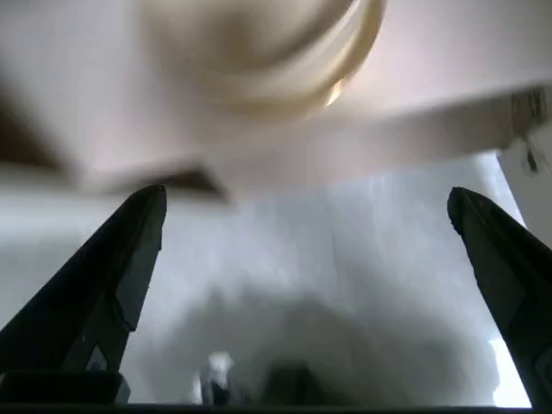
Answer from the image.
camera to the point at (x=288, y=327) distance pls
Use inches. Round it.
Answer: 28 inches.
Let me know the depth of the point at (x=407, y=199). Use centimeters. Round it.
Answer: 65 centimeters.
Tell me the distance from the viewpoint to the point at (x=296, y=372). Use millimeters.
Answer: 698 millimeters.
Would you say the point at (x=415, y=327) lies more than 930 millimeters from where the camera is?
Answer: No.
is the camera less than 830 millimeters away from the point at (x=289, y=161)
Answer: Yes.
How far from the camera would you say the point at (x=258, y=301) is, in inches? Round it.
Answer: 29 inches.
